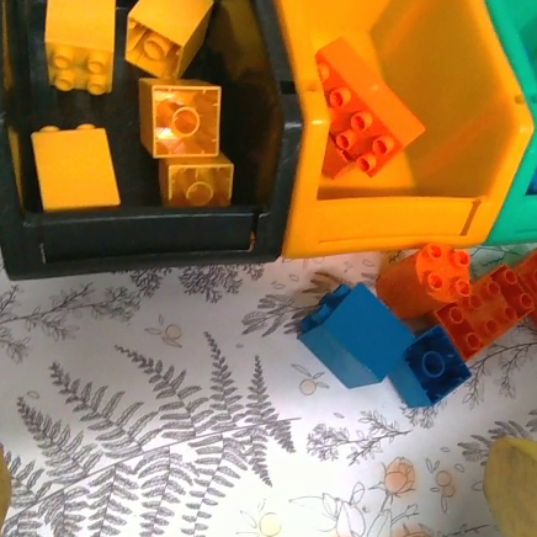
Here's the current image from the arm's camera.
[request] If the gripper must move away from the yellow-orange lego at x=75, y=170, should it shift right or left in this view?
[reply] right
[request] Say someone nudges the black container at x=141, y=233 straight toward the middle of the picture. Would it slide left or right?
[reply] right
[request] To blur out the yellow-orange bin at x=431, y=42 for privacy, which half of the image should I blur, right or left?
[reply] right
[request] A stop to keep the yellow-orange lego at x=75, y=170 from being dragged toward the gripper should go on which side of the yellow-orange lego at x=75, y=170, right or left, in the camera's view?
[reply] right
